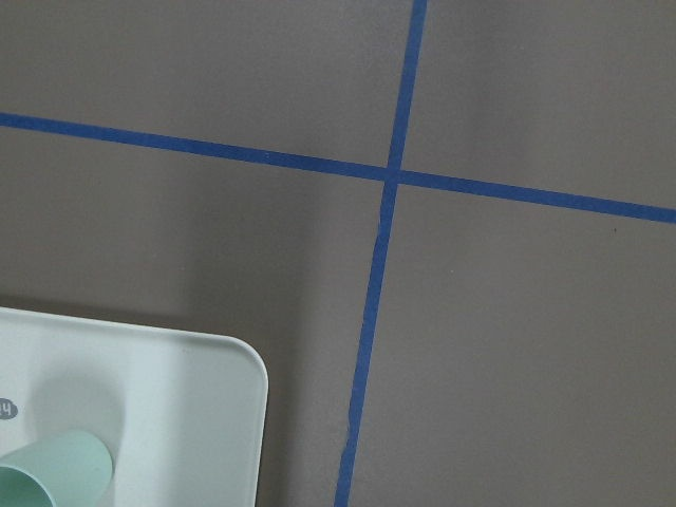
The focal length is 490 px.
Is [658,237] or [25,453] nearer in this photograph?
[25,453]

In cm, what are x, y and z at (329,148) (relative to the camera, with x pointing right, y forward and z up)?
(-0.7, 36.0, 7.6)

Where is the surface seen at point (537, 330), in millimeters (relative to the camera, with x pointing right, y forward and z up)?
(145, 356, -57)

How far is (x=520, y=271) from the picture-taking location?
35.6 centimetres

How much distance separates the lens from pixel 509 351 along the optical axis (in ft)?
1.171

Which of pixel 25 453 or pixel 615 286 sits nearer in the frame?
pixel 25 453

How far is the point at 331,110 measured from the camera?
1.178ft

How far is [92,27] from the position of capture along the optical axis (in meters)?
0.365

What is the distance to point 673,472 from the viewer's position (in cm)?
35.3

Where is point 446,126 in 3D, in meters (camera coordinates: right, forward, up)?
(0.079, 0.356, 0.092)

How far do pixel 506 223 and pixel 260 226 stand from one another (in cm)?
18.1

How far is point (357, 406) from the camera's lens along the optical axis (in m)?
0.362

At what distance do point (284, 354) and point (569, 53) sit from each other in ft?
0.993

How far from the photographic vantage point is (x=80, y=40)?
36.6cm

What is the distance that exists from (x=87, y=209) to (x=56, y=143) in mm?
56

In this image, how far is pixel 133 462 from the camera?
367 mm

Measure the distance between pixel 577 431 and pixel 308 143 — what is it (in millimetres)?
289

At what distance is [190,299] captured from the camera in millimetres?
366

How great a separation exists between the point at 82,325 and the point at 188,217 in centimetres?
11.4

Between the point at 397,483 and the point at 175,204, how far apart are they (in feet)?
0.871
